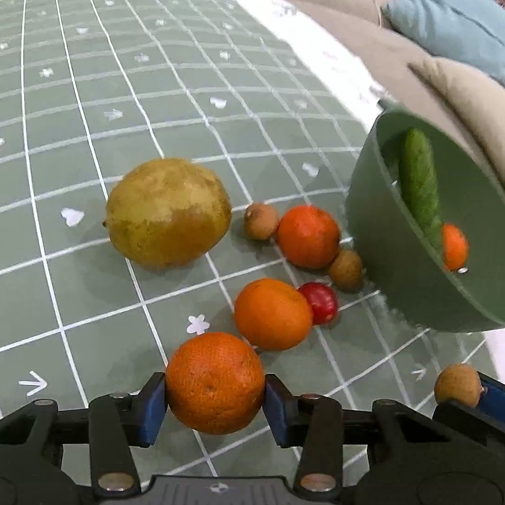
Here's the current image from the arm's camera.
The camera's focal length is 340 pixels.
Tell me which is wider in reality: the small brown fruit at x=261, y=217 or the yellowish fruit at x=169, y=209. the yellowish fruit
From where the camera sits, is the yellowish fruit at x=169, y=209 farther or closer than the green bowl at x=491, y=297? closer
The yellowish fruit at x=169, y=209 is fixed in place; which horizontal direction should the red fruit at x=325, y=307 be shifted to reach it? left
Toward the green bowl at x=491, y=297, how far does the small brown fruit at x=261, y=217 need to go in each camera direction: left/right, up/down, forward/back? 22 cm to the right, then 5 cm down, then 2 cm forward
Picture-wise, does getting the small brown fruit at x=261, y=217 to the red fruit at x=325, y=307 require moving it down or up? down
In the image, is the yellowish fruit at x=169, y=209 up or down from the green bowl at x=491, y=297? up
